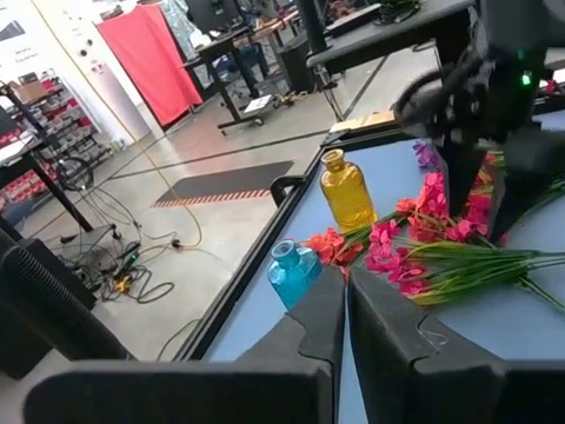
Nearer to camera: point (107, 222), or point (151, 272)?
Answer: point (151, 272)
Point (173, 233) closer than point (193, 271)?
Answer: no
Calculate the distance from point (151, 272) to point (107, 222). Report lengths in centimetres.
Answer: about 152 centimeters
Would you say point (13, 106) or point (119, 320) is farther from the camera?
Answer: point (13, 106)
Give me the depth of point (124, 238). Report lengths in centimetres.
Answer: about 340 centimeters
